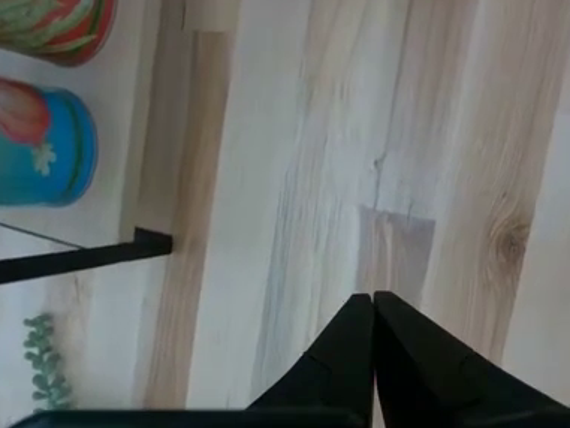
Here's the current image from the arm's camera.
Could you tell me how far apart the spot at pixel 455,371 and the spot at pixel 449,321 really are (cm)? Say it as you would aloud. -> Eighteen centimetres
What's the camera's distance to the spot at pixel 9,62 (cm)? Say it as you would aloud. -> Thirty centimetres
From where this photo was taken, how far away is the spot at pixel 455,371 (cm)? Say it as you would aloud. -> Seven centimetres
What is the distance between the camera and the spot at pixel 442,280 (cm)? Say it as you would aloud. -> Twenty-four centimetres
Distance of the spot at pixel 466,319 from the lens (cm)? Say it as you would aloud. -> Twenty-three centimetres
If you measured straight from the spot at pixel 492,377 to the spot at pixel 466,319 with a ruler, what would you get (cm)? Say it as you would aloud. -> Eighteen centimetres
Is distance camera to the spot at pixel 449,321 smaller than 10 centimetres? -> Nope
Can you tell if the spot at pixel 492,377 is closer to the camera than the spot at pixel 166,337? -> Yep
